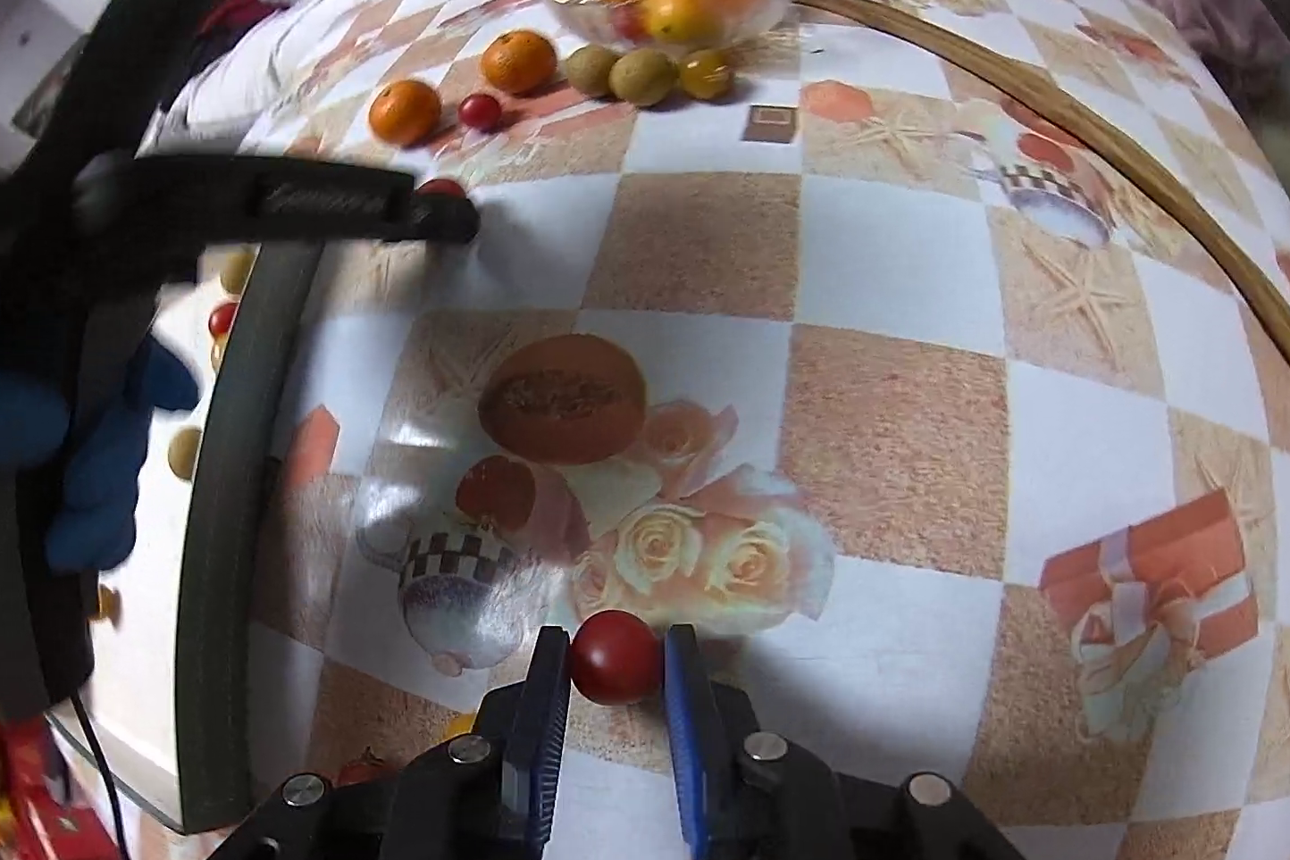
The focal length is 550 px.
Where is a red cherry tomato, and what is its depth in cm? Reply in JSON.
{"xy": [618, 663], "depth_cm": 11.6}
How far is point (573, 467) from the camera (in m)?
0.15
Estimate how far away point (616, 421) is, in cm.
15.4
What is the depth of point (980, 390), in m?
0.13
